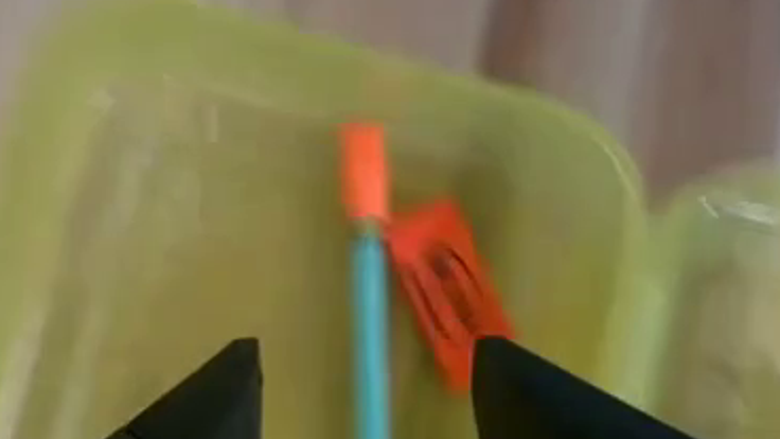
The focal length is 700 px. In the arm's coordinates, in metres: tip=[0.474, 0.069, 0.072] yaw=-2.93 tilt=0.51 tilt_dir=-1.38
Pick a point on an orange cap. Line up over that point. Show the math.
Orange cap: pixel (365, 174)
Spot straight below the gripper: (344, 361)
Offset right in the picture ≈ 0.005 m
Offset up in the picture ≈ 0.048 m
Picture right, in the arm's axes = (cos(yaw), sin(yaw)) = (cos(-2.93), sin(-2.93)) = (-0.978, -0.210)
Picture up, in the arm's axes = (-sin(yaw), cos(yaw)) = (0.210, -0.978)
Move = offset right × picture right + offset up × picture up = 0.005 × (-0.978, -0.210) + 0.048 × (0.210, -0.978) = (0.005, -0.048) m
Target = tip + move = (0.474, 0.069) + (0.005, -0.048) = (0.479, 0.021) m
Length of the move = √(0.005² + (-0.048)²) = 0.048 m
Lined up before moving (within 0.02 m)? 0.048 ≥ 0.02, so no
